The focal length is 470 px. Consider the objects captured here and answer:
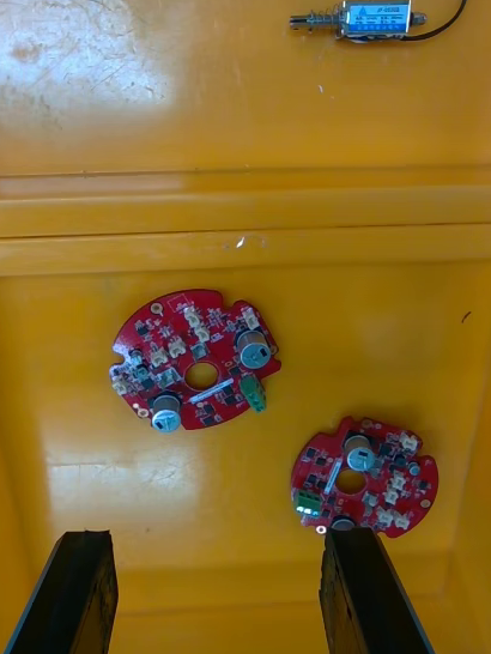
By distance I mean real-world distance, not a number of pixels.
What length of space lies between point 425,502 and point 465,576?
0.244ft

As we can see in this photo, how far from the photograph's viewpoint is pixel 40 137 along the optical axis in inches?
8.80

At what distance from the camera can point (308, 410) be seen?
0.954 feet

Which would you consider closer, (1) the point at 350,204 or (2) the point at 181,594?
(1) the point at 350,204

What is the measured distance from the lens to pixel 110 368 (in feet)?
0.85

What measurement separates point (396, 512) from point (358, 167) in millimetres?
213

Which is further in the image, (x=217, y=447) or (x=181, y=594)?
(x=181, y=594)

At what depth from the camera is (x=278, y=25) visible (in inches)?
8.53

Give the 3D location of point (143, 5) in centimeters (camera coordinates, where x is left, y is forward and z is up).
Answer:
(4.7, 20.8, 14.6)

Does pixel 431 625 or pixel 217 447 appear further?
pixel 431 625

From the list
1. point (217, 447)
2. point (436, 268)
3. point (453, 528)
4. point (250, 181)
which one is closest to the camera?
point (250, 181)

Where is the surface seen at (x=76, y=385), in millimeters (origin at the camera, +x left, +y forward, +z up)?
(99, 271, -34)

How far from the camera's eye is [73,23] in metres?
0.21

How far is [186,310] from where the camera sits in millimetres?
248

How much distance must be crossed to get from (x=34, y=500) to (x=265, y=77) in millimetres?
285

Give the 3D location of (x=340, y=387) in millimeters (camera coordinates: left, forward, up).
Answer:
(-57, 287, -36)

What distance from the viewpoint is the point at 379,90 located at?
0.23 m

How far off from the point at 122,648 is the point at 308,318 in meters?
0.26

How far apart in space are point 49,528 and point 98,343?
0.465 ft

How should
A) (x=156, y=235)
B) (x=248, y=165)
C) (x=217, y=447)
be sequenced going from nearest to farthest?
(x=156, y=235), (x=248, y=165), (x=217, y=447)

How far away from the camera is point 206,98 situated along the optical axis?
0.23 m

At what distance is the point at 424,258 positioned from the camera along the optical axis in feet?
0.64

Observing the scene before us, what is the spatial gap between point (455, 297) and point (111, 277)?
0.19 metres
